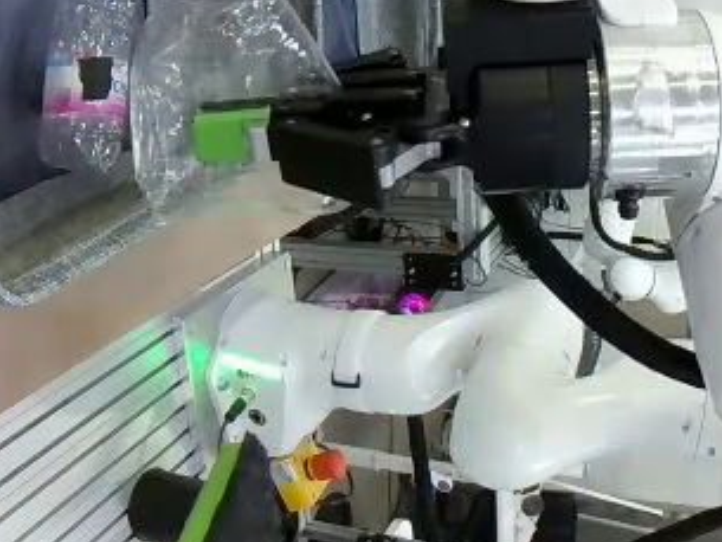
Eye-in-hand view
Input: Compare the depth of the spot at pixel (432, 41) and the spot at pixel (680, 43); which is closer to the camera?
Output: It looks like the spot at pixel (680, 43) is nearer.
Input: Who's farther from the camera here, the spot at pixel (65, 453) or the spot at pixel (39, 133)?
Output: My answer is the spot at pixel (65, 453).
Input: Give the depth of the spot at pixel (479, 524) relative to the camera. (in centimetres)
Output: 238cm.
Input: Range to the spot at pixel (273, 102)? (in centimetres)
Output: Roughly 37cm.
